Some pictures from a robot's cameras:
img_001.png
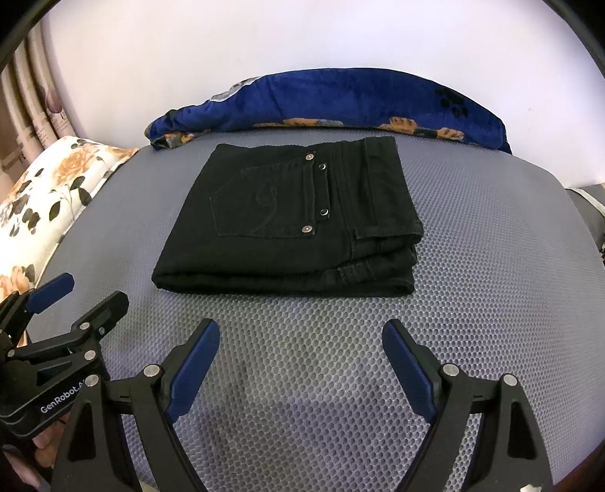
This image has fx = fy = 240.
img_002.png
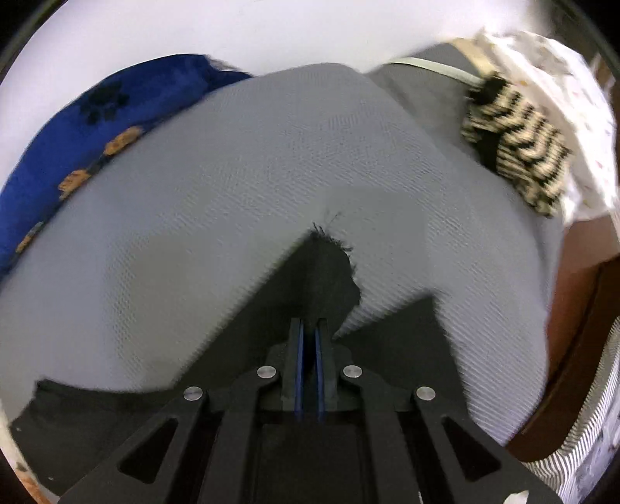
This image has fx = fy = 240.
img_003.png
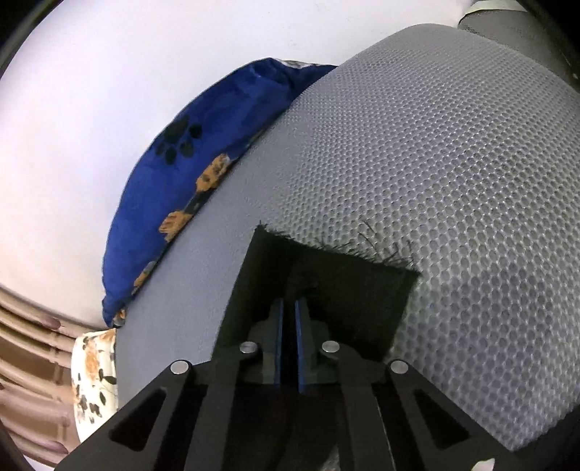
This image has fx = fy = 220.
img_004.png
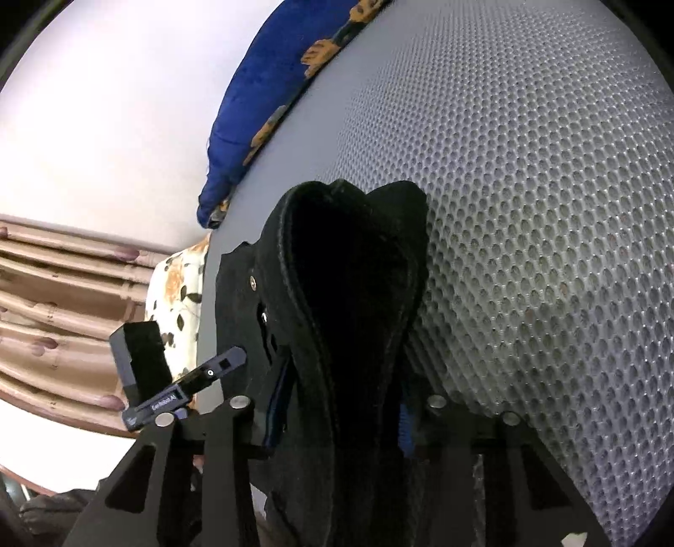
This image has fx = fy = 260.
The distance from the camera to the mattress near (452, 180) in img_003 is 0.093 meters.
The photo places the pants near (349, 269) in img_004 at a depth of 0.107 meters.
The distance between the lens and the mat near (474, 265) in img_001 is 0.204 meters.
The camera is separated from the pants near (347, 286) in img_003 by 0.120 meters.
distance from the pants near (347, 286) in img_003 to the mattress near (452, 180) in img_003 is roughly 0.085 meters
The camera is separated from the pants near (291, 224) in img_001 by 0.225 meters.
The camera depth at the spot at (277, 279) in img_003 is 0.140 meters.
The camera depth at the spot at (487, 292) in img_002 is 0.192 meters.
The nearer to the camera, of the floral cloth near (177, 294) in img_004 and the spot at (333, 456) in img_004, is the spot at (333, 456) in img_004.
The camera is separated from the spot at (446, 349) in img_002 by 0.175 meters.
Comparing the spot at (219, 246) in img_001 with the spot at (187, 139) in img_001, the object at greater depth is the spot at (187, 139) in img_001.
